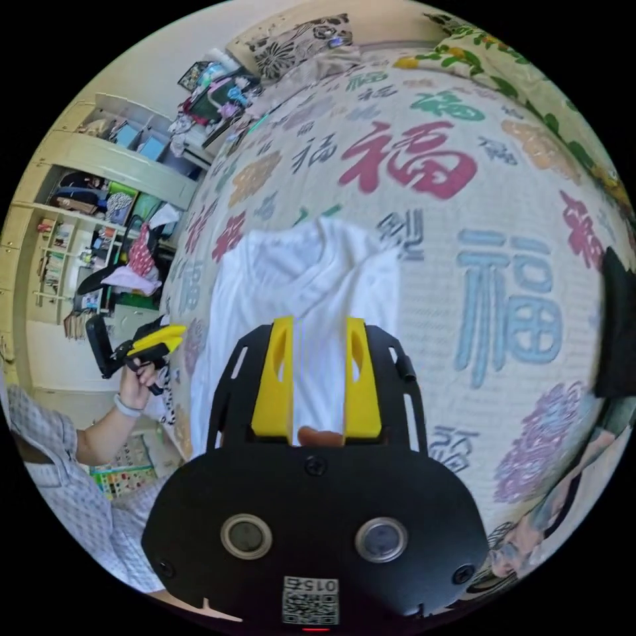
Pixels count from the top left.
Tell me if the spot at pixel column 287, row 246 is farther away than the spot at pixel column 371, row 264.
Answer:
Yes.
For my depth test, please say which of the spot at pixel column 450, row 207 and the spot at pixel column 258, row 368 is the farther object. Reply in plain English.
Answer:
Out of the spot at pixel column 450, row 207 and the spot at pixel column 258, row 368, the one further from the camera is the spot at pixel column 450, row 207.
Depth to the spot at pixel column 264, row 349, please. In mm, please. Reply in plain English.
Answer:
The distance between the camera and the spot at pixel column 264, row 349 comes out to 91mm.
